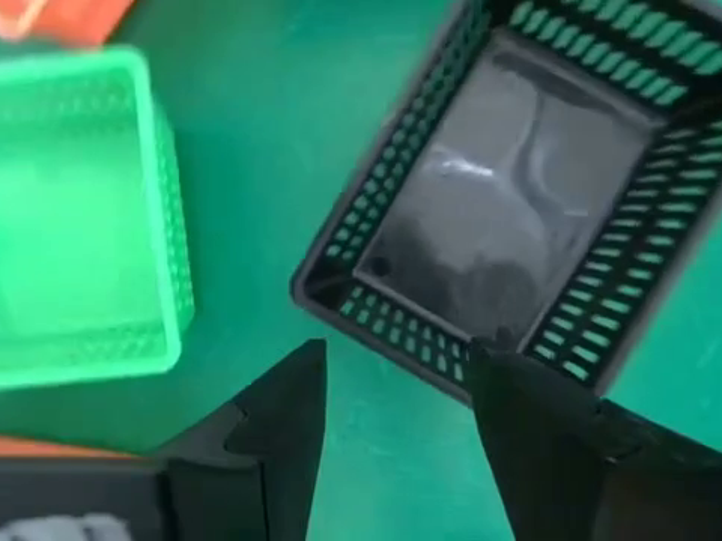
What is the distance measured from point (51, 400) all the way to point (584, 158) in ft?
0.893

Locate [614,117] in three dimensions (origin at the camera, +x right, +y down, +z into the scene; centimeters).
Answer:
(10.9, -6.6, 21.2)

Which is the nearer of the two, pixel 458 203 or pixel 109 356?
pixel 109 356

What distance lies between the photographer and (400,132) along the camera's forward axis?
0.182 meters

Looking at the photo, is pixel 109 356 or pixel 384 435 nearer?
pixel 109 356

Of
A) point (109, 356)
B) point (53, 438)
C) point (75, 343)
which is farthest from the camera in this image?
point (53, 438)

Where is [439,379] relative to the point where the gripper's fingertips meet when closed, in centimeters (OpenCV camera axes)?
(1.9, 1.8, 5.7)

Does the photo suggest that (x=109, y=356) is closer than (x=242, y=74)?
Yes

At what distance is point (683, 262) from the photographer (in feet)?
0.526

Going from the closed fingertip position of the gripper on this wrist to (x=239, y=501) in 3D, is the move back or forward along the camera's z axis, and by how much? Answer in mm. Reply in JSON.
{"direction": "back", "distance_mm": 60}

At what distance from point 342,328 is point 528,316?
0.094 m

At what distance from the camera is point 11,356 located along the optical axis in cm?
19.7

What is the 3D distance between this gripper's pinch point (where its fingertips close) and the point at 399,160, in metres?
0.107

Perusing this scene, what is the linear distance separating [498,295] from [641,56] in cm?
10.7

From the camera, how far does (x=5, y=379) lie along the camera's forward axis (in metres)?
0.173

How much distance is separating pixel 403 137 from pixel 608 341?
0.104 m

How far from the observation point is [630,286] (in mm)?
176

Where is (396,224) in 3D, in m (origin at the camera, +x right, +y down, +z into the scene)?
(0.016, -0.020, 0.219)

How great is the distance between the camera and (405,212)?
0.218m

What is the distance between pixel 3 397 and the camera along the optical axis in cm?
23.2

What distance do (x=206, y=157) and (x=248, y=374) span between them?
103mm

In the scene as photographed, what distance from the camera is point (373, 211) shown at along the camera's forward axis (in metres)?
0.202

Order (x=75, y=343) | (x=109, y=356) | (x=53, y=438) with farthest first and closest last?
(x=53, y=438) → (x=75, y=343) → (x=109, y=356)

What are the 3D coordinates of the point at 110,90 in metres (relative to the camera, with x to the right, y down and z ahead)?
(-0.096, -0.069, 0.184)

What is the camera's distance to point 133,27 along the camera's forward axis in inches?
8.75

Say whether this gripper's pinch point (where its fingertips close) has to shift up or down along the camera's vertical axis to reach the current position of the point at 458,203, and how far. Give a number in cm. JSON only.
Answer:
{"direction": "up", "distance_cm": 4.9}

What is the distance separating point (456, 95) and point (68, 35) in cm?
16.6
